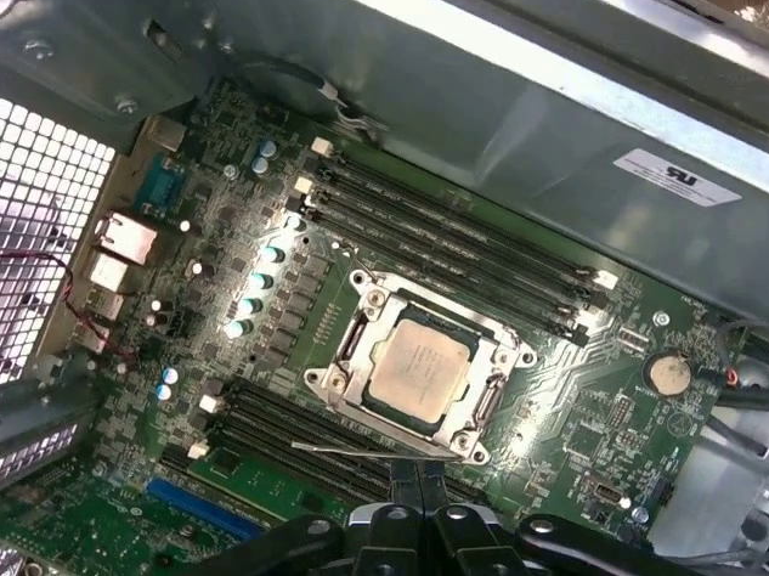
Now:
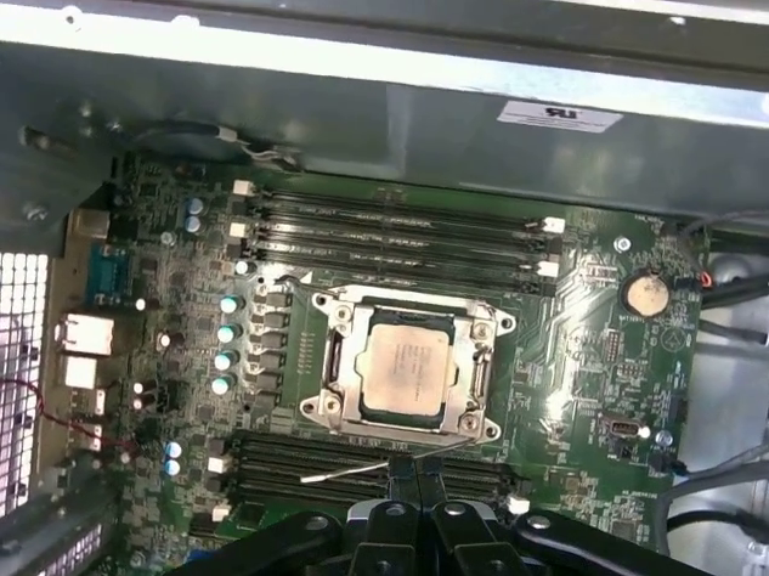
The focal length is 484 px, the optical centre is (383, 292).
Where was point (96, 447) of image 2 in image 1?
[97, 349]
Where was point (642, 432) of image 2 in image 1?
[623, 502]
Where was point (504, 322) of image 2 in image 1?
[526, 356]
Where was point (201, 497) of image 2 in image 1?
[180, 430]
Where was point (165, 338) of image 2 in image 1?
[198, 266]
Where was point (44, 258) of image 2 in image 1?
[111, 151]
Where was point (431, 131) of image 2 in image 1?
[537, 153]
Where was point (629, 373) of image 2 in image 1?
[627, 443]
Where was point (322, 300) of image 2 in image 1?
[359, 279]
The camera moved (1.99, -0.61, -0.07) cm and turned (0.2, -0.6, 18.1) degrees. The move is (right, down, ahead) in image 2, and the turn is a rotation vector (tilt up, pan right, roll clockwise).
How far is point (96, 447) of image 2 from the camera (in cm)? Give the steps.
Same point in image 1: (97, 349)
Lens distortion: small
Without the rotation = (97, 349) rotated by (-0.2, 0.6, -18.1) degrees = (135, 435)
Disparity in x = 135 − 96 = 39 px
Pixels from centre = 135 − 383 = -248 px
Depth = (focal length × move right − pixels from centre × move ahead) / disparity = (484 × 1.99 − (-248) × (-0.07)) / 39 = (963.16 − 17.36) / 39 = 945.8 / 39 = 24.3 cm
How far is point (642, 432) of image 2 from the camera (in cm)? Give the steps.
Same point in image 1: (623, 502)
Lens distortion: small
Without the rotation = (623, 502) rotated by (-0.2, 0.6, -18.1) degrees = (684, 419)
Disparity in x = 684 − 642 = 42 px
Pixels from centre = 684 − 383 = 301 px
Depth = (focal length × move right − pixels from centre × move ahead) / disparity = (484 × 1.99 − 301 × (-0.07)) / 42 = (963.16 − (-21.07)) / 42 = 984.23 / 42 = 23.4 cm
